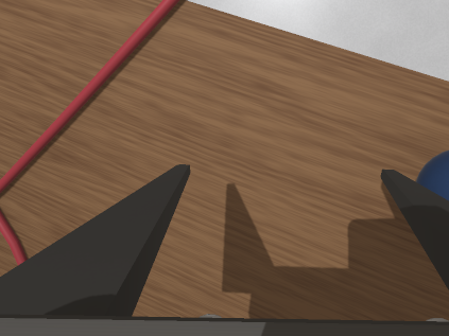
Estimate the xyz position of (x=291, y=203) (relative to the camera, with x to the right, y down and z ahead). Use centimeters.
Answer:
(3.6, 1.8, 15.4)

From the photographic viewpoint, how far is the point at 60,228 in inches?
8.40

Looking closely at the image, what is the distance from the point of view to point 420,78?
0.116m

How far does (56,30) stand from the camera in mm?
174

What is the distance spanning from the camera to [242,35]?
0.455 ft

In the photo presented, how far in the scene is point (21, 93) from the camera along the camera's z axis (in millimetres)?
194

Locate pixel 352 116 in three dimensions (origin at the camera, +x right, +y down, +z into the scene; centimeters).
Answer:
(6.2, -2.4, 13.1)

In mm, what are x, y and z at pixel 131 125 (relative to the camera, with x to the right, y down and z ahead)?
(-51, -25, 174)

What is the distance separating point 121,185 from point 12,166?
0.263 ft

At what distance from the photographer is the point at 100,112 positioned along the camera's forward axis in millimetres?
179

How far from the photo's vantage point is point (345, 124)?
0.133 m

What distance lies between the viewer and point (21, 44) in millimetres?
185

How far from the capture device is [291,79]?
5.37 inches
